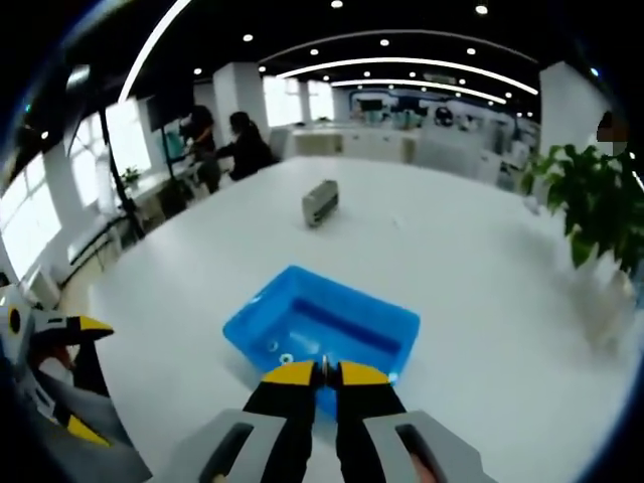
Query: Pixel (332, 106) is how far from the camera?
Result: 498.7 cm
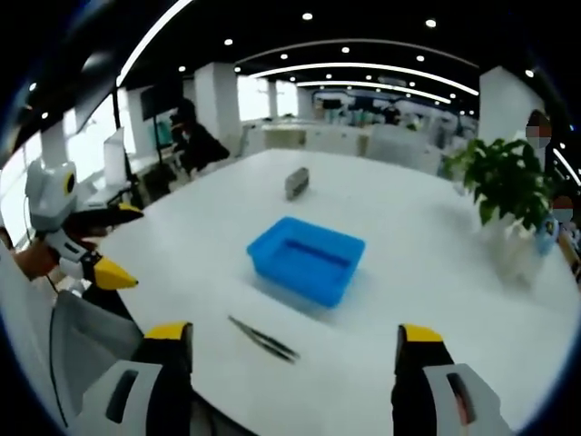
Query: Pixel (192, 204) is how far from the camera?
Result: 58.7 cm
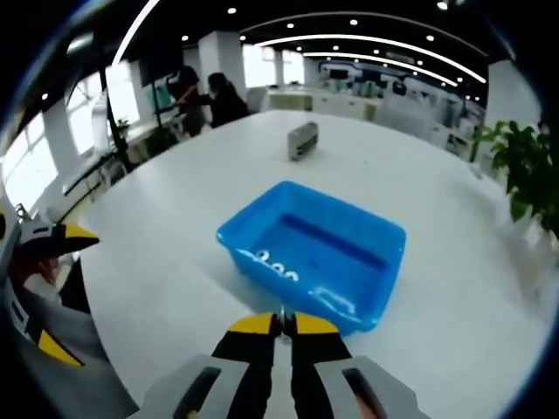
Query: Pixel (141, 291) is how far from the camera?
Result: 18.3 cm
